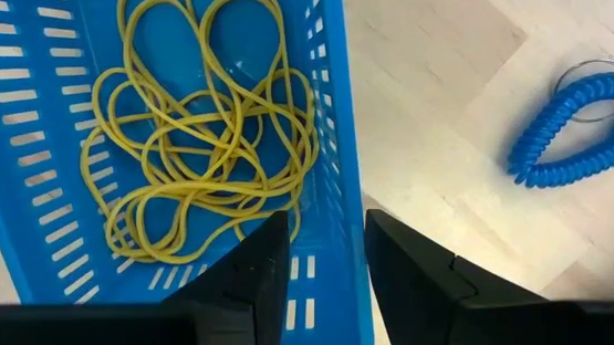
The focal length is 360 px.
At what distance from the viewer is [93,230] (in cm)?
14.3

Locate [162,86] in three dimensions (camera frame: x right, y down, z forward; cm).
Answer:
(-6.0, -3.5, 14.6)

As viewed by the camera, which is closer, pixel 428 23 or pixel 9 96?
pixel 9 96

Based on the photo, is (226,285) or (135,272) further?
(135,272)

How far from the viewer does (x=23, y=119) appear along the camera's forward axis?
0.117m

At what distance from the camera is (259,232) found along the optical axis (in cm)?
8.8

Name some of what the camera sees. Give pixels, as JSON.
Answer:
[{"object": "blue coiled ring", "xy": [573, 129]}]

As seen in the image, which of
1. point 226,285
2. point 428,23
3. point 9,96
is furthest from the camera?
point 428,23

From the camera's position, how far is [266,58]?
0.469ft

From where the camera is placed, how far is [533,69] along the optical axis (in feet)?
0.461

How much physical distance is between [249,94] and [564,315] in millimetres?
122

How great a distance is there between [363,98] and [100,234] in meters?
0.121

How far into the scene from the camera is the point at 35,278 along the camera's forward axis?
0.118 m

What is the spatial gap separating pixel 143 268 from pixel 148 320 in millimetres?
142

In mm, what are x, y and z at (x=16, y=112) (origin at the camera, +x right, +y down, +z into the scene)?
(-95, -20, 114)

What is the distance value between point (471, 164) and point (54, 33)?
171 millimetres

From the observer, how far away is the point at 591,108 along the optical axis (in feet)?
0.470

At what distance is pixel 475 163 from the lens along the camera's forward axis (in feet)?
0.501
